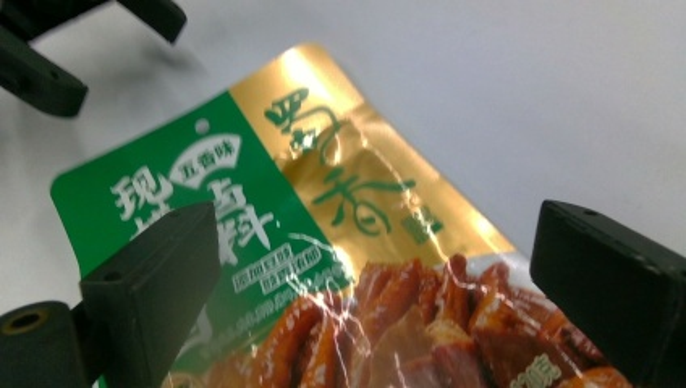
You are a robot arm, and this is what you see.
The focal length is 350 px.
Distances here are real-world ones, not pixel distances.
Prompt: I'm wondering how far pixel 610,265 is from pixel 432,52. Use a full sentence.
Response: Measured in 3D, the distance from pixel 432,52 to pixel 610,265 is 0.159 metres.

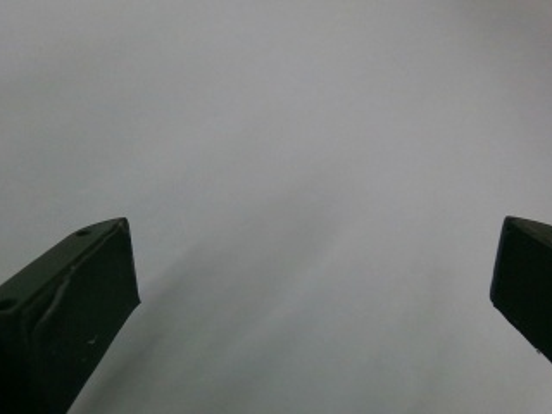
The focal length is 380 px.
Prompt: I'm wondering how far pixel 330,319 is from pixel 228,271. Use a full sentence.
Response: Measured in 3D, the distance from pixel 228,271 to pixel 330,319 is 0.042 metres.

